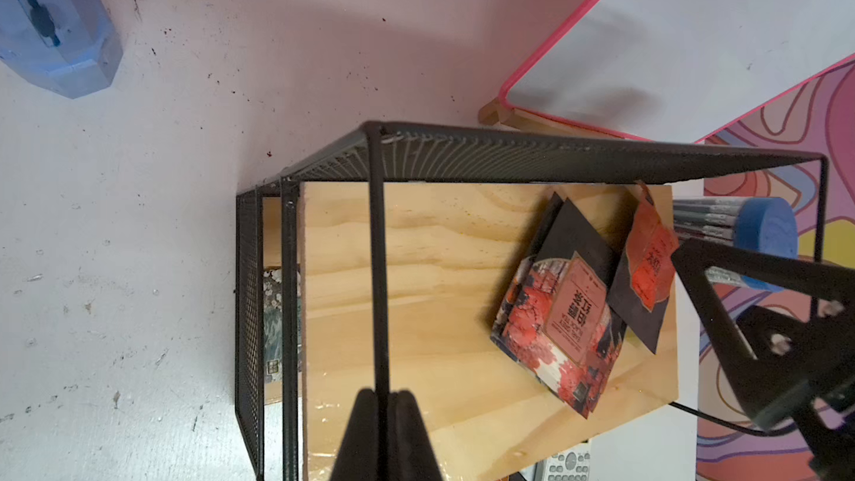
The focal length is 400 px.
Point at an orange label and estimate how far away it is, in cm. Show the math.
Location: (581, 297)
Edge pixels: (561, 349), (592, 269)
Size in pixels = √((592 - 561)² + (349 - 269)²) = 86 px
Actual size ≈ 5.0 cm
Depth = focal length × actual size / size in pixels = 400 × 5.0 / 86 = 23.3 cm
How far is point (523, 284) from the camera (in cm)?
22.1
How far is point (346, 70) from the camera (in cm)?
35.4
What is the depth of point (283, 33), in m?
0.33
